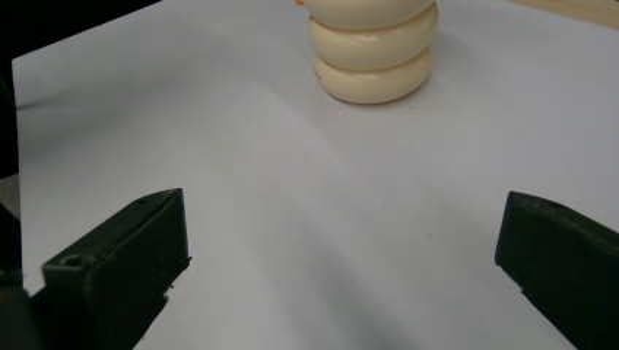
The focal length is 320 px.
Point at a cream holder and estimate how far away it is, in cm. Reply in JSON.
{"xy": [370, 35], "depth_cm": 22.0}
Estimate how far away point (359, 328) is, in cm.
16.5
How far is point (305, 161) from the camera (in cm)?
24.4
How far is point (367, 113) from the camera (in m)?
0.265
